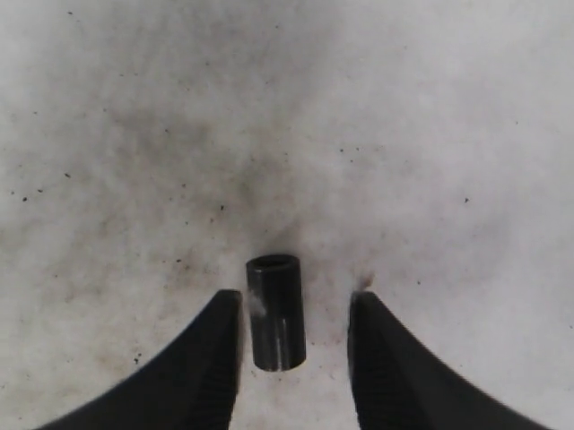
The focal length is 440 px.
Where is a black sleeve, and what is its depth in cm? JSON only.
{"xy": [276, 313], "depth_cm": 14.3}
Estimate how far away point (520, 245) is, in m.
0.160
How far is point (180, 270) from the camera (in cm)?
15.4
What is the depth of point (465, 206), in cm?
15.7
